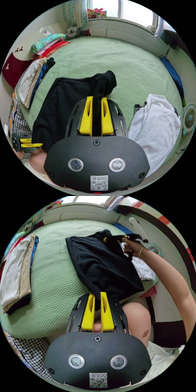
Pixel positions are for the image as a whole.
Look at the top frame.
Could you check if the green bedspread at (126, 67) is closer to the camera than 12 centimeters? No
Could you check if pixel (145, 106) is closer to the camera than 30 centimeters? Yes
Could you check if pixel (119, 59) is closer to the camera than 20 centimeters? No
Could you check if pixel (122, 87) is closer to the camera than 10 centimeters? No
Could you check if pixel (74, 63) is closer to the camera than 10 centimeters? No
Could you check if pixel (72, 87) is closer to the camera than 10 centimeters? No
